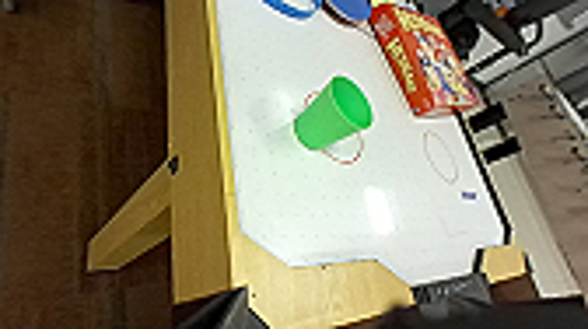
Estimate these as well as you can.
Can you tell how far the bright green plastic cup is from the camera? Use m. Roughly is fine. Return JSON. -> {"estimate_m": 0.39}
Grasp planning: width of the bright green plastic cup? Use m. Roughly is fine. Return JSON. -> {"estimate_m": 0.06}
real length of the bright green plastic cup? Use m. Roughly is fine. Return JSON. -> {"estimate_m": 0.11}
